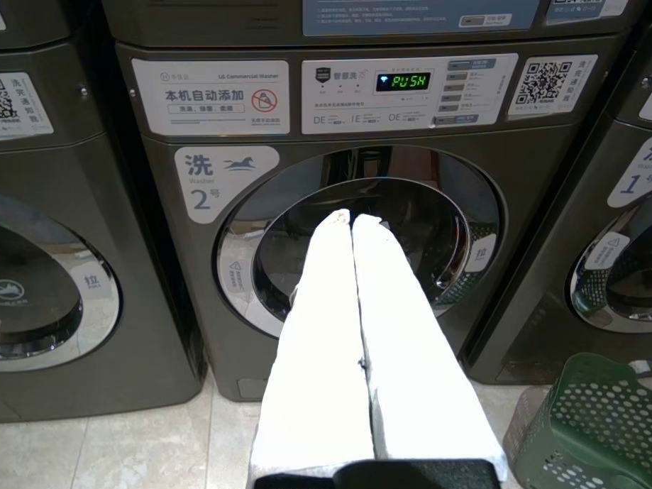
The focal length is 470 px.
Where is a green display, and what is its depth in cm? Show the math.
Pixel: (404, 80)
Edge pixels: (376, 83), (429, 81)
Apparent span = sqrt((429 - 376)**2 + (83 - 81)**2) = 53 px
Physical span ~ 6.9 cm
Distance = focal length * physical span / apparent span = 470 * 6.9 / 53 = 61.2 cm
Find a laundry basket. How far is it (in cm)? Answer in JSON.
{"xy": [621, 444], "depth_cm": 115.8}
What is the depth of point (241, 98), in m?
0.600
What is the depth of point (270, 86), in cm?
59.0
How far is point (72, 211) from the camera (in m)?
0.730
